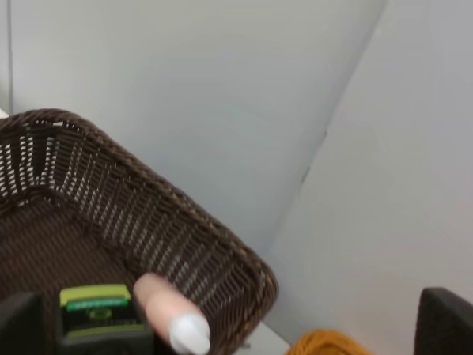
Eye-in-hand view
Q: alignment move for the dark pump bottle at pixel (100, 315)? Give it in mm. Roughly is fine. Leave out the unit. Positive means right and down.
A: (-90, 141)
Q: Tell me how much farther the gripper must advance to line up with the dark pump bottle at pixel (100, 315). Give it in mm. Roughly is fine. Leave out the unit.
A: 189
